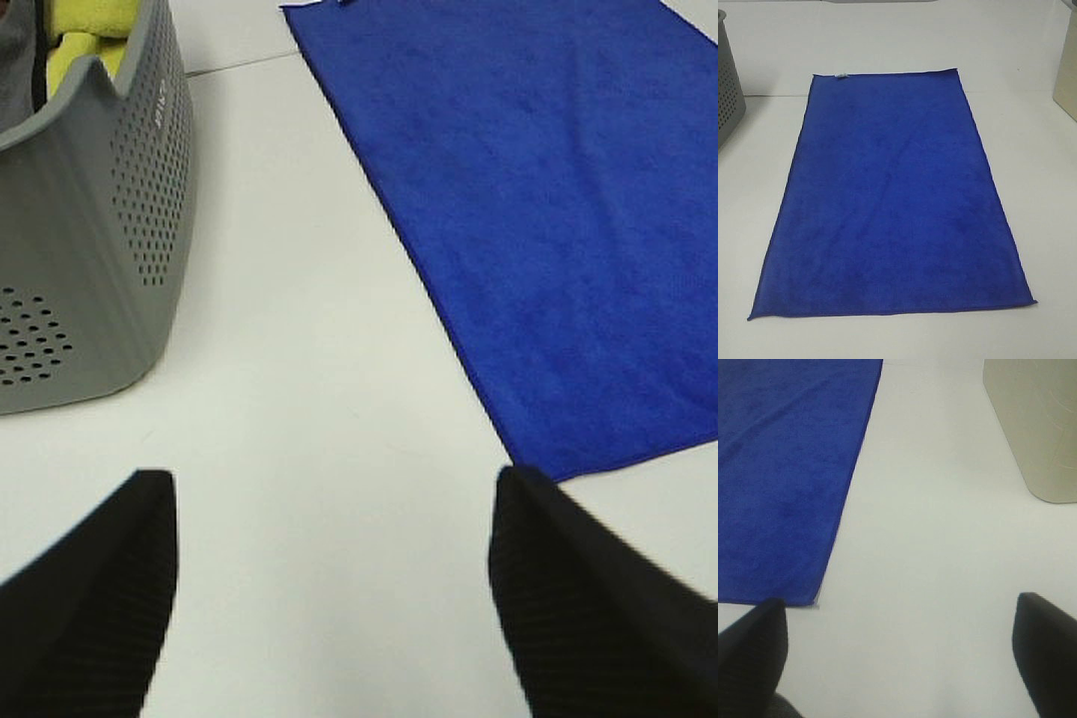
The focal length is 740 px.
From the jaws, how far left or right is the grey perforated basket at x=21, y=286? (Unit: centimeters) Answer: For the fingers to line up with the grey perforated basket at x=21, y=286, the hand should shift 14.9 cm left.
